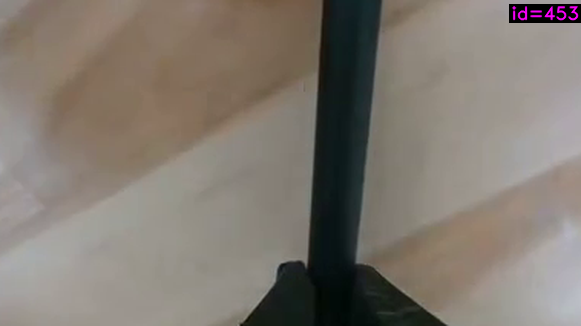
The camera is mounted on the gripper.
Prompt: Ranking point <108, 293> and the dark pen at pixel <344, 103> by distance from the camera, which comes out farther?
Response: Point <108, 293> sits farther back.

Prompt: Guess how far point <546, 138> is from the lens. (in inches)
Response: Its depth is about 4.3 inches.

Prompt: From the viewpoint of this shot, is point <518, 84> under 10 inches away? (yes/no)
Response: Yes

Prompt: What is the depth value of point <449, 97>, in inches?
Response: 4.1 inches from the camera.

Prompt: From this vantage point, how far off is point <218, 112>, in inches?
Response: Somewhere near 4.0 inches.

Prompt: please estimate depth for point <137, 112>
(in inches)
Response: I'd say 3.9 inches.

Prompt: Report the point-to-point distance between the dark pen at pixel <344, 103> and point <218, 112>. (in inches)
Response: It comes to 1.0 inches.

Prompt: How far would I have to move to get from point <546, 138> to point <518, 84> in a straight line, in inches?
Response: About 0.6 inches.

